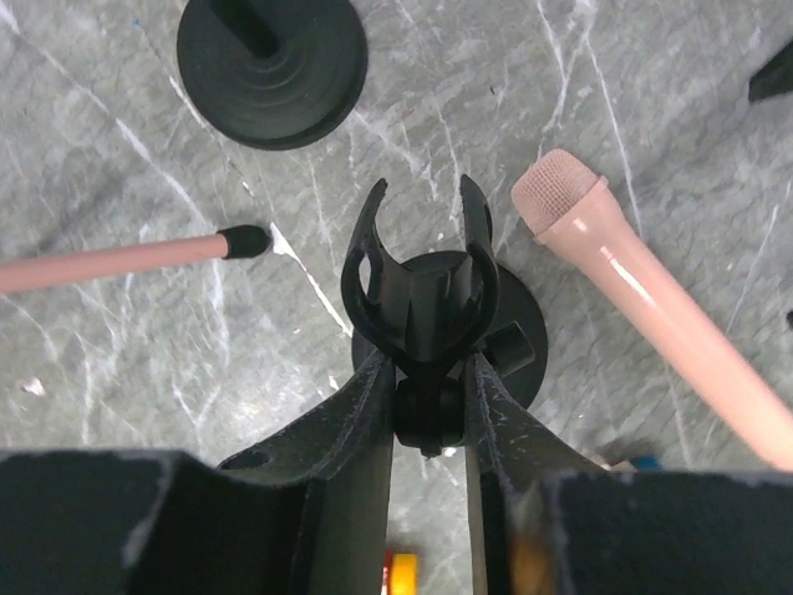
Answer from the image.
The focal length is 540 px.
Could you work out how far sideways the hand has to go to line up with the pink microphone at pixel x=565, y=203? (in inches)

2.4 inches right

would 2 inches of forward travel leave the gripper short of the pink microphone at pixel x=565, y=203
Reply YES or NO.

YES

